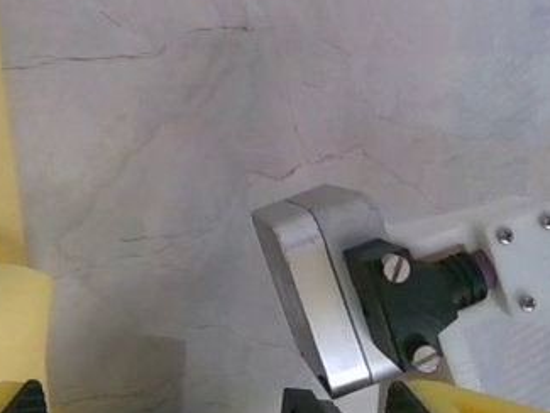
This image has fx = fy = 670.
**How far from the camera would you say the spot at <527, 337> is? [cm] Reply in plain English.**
The spot at <527, 337> sits about 49.8 cm away.

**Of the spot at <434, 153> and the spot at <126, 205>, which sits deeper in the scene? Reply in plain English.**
Probably the spot at <434, 153>.

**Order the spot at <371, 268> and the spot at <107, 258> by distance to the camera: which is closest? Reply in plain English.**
It looks like the spot at <371, 268> is nearer.

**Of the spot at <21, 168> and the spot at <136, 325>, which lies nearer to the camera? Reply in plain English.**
The spot at <21, 168> is in front.

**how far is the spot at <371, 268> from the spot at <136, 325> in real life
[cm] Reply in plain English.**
Looks like 7.9 cm.

